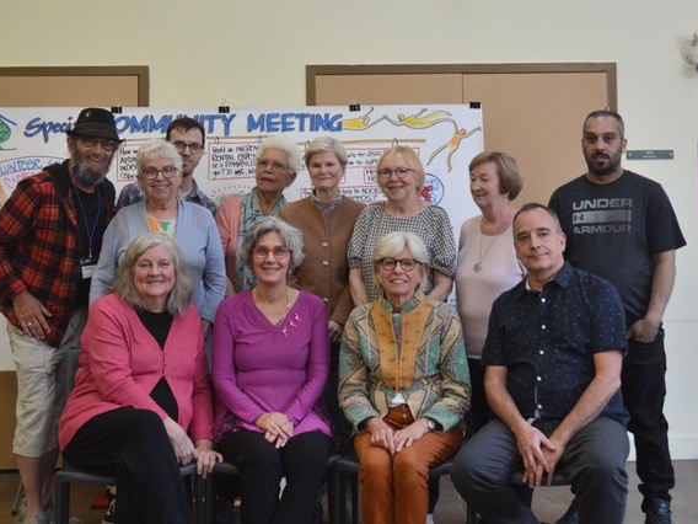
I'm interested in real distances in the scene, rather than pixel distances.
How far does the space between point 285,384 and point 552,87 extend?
8.16 feet

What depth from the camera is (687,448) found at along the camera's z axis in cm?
403

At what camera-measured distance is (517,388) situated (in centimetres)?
242

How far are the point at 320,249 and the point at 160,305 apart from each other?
27.4 inches

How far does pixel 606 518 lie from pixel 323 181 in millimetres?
1578

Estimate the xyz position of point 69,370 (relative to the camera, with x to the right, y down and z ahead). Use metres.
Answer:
(-1.06, 0.41, 2.65)

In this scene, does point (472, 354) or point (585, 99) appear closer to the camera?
point (472, 354)

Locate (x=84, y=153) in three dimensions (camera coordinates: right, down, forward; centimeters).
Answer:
(-108, -44, 284)

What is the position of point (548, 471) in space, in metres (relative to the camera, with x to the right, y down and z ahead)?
(0.63, 0.66, 2.24)

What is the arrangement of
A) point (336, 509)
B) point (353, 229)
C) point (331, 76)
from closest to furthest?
point (336, 509), point (353, 229), point (331, 76)

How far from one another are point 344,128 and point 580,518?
7.58ft

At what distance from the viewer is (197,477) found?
240cm

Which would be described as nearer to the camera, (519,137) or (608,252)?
(608,252)

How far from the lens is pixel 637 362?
2.81 m

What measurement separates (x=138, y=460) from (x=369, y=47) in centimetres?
266

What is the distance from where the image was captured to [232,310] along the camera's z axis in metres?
2.61

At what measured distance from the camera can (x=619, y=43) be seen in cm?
407

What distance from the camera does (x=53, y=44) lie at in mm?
3882

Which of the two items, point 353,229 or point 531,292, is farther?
point 353,229

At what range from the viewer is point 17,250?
2.82 m

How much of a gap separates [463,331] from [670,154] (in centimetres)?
206

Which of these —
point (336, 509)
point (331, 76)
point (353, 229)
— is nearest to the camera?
point (336, 509)

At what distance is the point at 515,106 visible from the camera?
13.2 ft
